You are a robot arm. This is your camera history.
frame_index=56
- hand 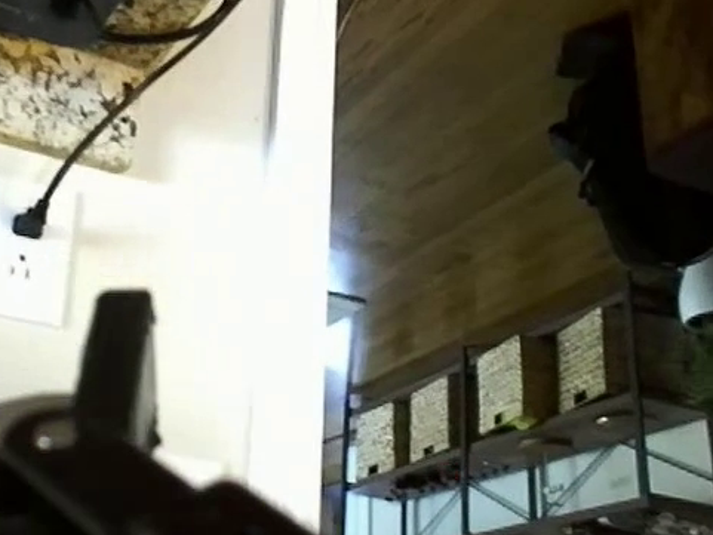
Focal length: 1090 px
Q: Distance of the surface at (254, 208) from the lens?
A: 1.03 m
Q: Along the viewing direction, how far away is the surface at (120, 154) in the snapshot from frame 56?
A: 0.95 m
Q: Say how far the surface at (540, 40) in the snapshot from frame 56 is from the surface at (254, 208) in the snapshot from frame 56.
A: 1.70 m
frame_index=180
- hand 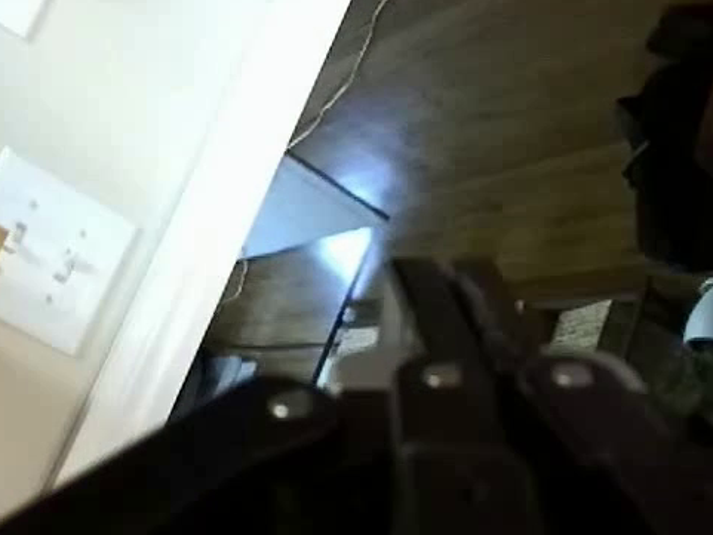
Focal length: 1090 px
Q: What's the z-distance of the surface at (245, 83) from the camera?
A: 0.96 m
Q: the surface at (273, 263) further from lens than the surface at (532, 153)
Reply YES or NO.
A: YES
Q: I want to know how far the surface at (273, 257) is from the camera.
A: 4.64 m
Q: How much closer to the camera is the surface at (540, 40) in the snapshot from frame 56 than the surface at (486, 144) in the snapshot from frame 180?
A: 0.77 m
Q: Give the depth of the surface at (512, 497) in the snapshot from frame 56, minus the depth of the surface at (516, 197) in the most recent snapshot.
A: 0.81 m
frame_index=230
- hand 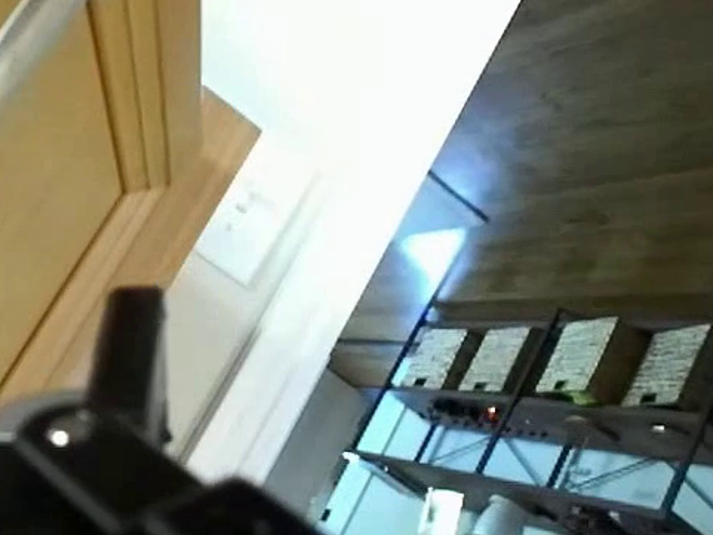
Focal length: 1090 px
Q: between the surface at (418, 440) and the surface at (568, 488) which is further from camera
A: the surface at (418, 440)
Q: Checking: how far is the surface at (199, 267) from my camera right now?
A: 0.86 m
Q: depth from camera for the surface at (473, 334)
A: 4.75 m
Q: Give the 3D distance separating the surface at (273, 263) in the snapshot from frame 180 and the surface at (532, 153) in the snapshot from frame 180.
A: 1.66 m
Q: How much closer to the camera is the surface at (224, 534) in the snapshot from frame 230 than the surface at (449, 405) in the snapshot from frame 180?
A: 0.03 m
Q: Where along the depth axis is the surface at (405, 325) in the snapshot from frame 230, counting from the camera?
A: 5.00 m
